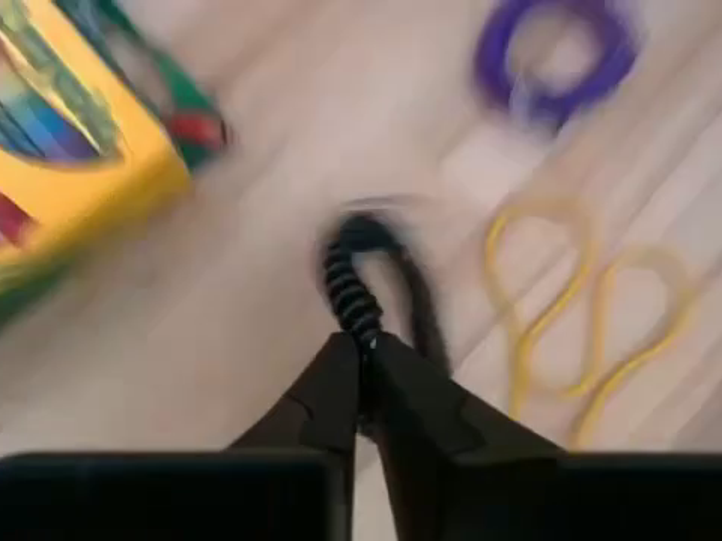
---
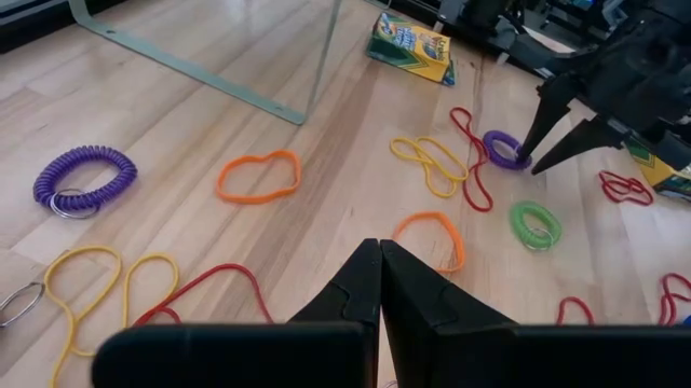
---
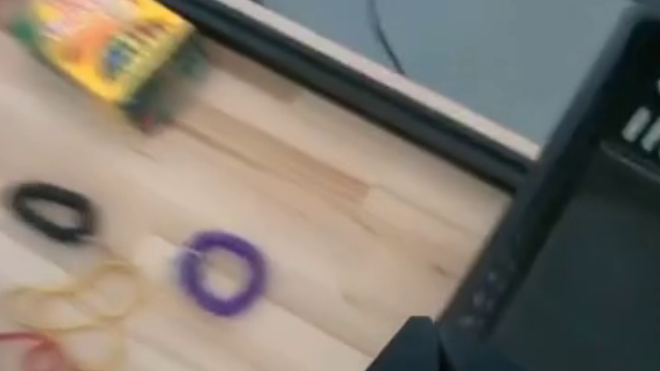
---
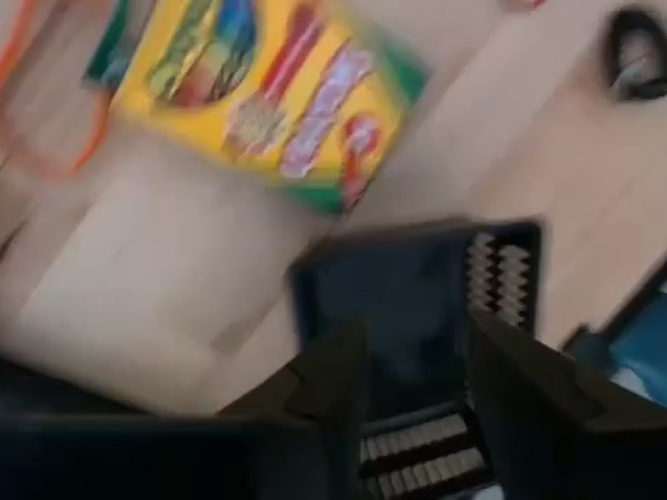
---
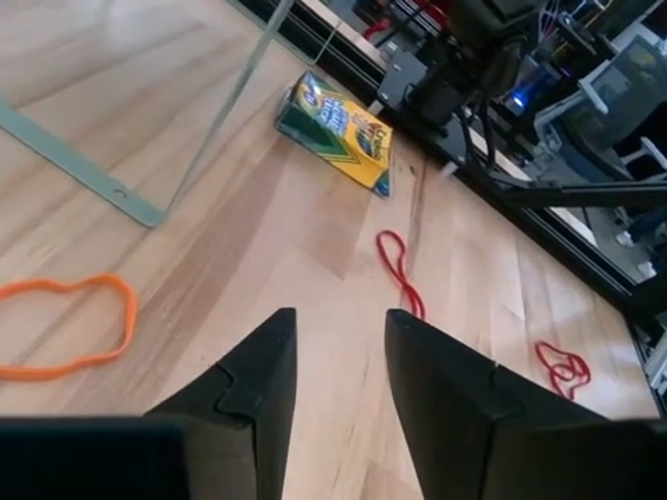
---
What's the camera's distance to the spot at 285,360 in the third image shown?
Roughly 13.3 inches
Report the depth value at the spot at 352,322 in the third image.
Roughly 13.5 inches
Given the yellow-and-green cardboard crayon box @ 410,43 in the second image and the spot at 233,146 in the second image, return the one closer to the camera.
The spot at 233,146 in the second image
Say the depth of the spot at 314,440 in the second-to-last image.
Roughly 2.3 inches
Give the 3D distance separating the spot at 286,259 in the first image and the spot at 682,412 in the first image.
Roughly 5.3 inches
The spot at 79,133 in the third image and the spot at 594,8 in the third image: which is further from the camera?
The spot at 594,8 in the third image
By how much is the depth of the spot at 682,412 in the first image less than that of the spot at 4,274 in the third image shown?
8.4 inches
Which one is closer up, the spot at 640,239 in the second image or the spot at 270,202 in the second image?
The spot at 270,202 in the second image
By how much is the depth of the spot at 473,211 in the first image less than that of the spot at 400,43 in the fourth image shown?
1.5 inches
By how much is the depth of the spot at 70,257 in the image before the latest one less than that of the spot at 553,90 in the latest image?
121.4 inches
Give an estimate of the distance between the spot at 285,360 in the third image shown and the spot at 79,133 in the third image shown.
Roughly 8.1 inches
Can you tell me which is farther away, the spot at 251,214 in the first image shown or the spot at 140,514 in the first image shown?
The spot at 251,214 in the first image shown
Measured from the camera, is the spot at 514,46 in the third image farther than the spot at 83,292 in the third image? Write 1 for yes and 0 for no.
1
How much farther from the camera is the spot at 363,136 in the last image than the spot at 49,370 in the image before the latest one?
7.0 inches
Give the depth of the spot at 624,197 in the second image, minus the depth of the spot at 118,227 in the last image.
6.9 inches
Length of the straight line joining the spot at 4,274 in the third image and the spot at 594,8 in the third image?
Roughly 56.3 inches
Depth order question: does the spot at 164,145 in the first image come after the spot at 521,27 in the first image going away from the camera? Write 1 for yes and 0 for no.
0
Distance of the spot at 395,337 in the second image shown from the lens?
Roughly 3.3 inches
